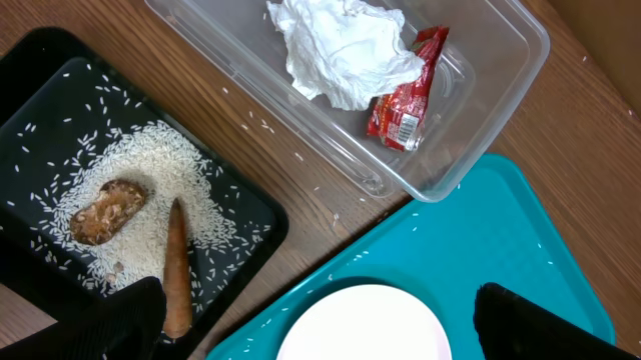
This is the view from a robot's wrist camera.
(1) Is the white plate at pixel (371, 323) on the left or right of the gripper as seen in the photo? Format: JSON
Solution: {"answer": "right"}
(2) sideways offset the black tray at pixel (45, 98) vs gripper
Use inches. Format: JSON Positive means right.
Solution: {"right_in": -9.9}
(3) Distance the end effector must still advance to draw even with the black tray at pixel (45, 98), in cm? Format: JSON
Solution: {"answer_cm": 22.4}
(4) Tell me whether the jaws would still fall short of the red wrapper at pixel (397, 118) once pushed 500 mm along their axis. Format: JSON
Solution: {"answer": false}
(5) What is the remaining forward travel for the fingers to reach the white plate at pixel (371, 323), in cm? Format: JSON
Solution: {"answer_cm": 16.9}
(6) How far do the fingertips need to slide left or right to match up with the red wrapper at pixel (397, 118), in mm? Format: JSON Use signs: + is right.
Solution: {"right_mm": 77}
